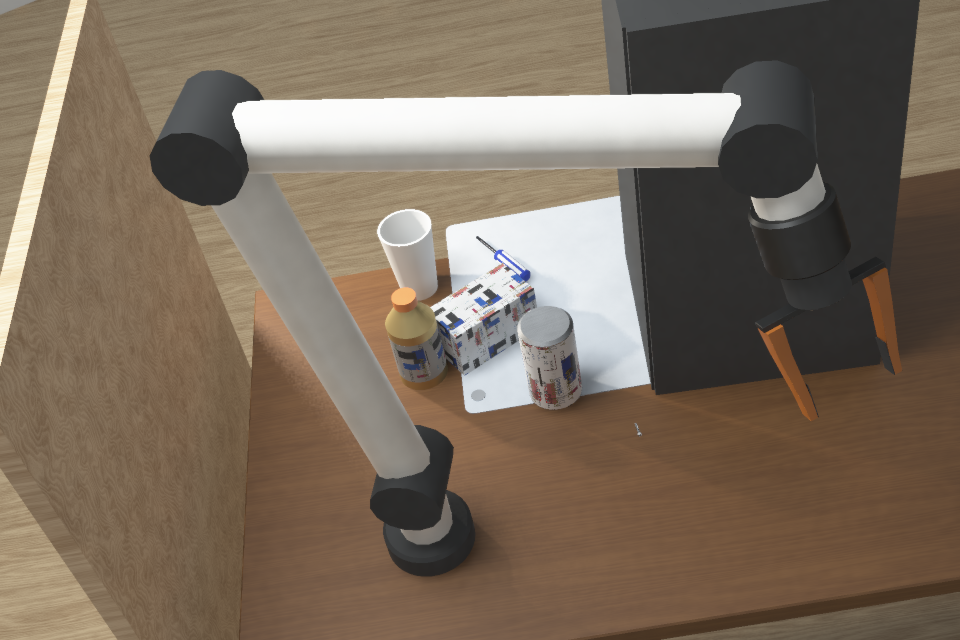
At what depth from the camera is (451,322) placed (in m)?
1.589

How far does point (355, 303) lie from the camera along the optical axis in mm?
1746

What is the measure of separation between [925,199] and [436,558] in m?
0.839

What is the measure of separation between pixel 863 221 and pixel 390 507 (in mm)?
590

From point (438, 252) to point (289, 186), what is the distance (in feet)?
1.653

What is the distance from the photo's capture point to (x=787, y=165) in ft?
3.332

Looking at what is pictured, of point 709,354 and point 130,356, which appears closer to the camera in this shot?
point 130,356

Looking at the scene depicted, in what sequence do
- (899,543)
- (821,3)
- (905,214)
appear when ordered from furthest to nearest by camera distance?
(905,214), (899,543), (821,3)

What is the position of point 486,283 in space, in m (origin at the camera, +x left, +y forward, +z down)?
(-0.008, 1.629, -0.047)

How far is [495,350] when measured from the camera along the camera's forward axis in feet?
5.351

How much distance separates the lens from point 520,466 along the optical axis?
1510mm

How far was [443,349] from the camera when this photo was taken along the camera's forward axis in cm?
163.5

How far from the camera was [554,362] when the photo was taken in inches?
58.84

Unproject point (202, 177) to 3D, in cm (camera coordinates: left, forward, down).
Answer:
(22.5, 103.6, -11.6)

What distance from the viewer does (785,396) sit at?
1.523 metres

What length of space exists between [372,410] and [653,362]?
0.404 metres

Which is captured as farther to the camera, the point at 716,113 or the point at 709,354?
the point at 709,354
